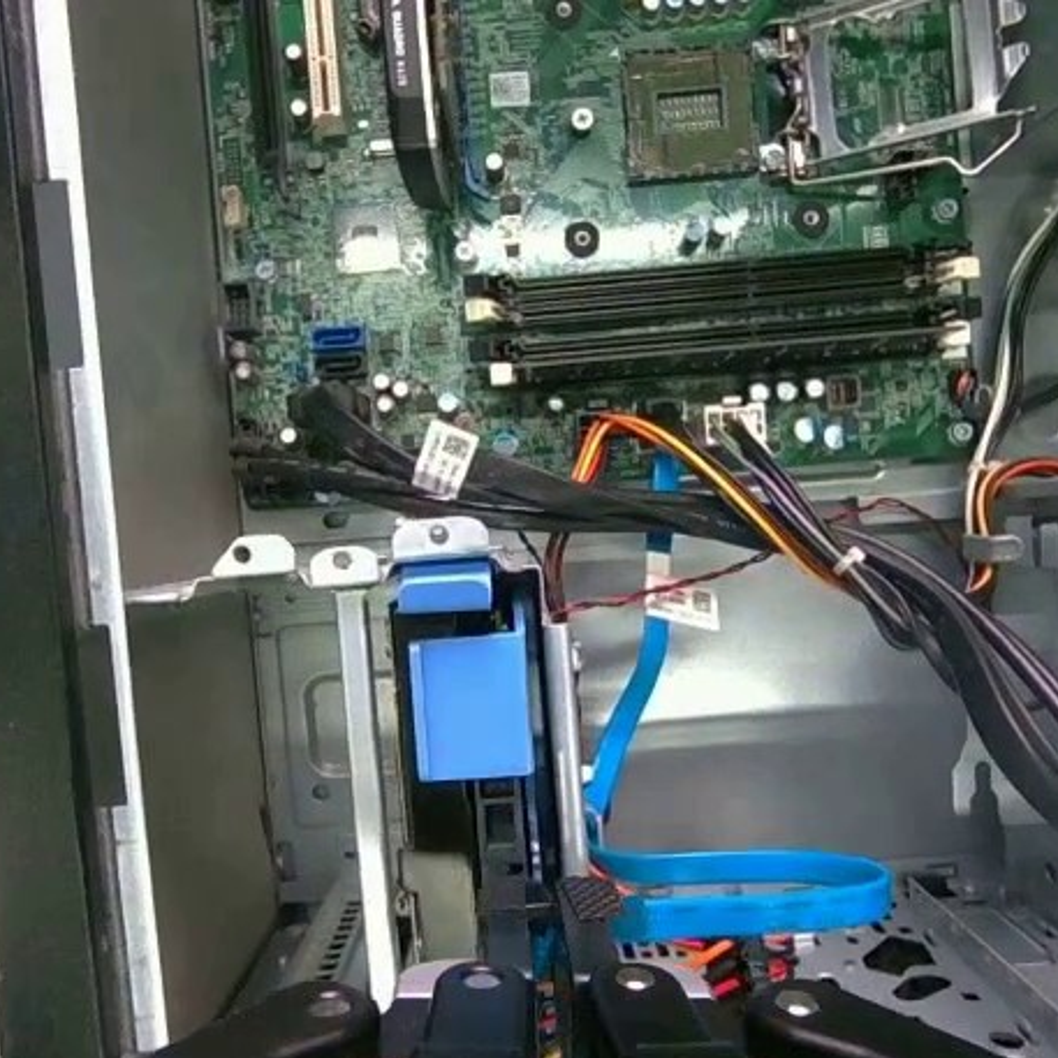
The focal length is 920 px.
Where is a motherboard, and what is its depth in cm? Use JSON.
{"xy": [512, 218], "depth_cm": 30.3}
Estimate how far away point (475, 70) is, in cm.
30.2
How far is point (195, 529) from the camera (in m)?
0.238
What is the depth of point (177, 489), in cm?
22.2
